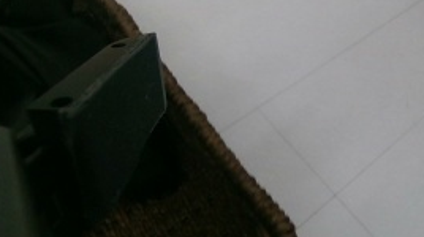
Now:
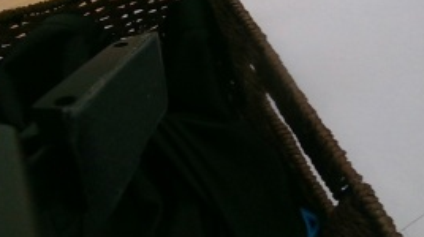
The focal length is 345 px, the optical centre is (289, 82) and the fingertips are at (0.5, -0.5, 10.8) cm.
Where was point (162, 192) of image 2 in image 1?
[0, 84]
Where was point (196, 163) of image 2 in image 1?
[31, 56]
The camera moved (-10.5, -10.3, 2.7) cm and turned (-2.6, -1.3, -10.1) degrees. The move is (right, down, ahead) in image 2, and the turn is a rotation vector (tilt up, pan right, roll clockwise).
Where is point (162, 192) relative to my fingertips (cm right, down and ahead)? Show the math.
Same point in image 1: (0, 84)
Lens distortion: small
With the camera's turn undone = (0, 84) rotated by (2.6, 1.3, 10.1) degrees = (17, 19)
Shift in y = 19 − 192 = -173 px
Pixels from centre = 19 − 82 = -63 px
Depth = (focal length × move down − pixels from centre × move ahead) ÷ shift = (345 × (-10.3) − (-63) × 2.7) ÷ (-173) = (-3553.5 − (-170.1)) ÷ (-173) = -3383.4 ÷ (-173) = 19.6 cm
Right of the camera = (x − centre x) × depth ÷ focal length = (162 − 289) × 19.6 ÷ 345 = -7.2 cm
Down from the camera = (y − centre y) × depth ÷ focal length = (192 − 82) × 19.6 ÷ 345 = 6.2 cm
Offset = (right, down, depth) − fingertips = (-7.2, 6.2, 19.6) − (0.5, -0.5, 10.8) = (-7.7, 6.7, 8.8) cm
Between the fingers? no
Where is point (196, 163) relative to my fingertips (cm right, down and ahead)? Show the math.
Same point in image 1: (31, 56)
Lens distortion: small
With the camera's turn undone = (31, 56) rotated by (2.6, 1.3, 10.1) degrees = (51, -3)
Shift in y = -3 − 163 = -166 px
Pixels from centre = -3 − 82 = -85 px
Depth = (focal length × move down − pixels from centre × move ahead) ÷ shift = (345 × (-10.3) − (-85) × 2.7) ÷ (-166) = (-3553.5 − (-229.5)) ÷ (-166) = -3324 ÷ (-166) = 20.0 cm
Right of the camera = (x − centre x) × depth ÷ focal length = (196 − 289) × 20.0 ÷ 345 = -5.4 cm
Down from the camera = (y − centre y) × depth ÷ focal length = (163 − 82) × 20.0 ÷ 345 = 4.7 cm
Offset = (right, down, depth) − fingertips = (-5.4, 4.7, 20.0) − (0.5, -0.5, 10.8) = (-5.9, 5.2, 9.2) cm
Between the fingers? no
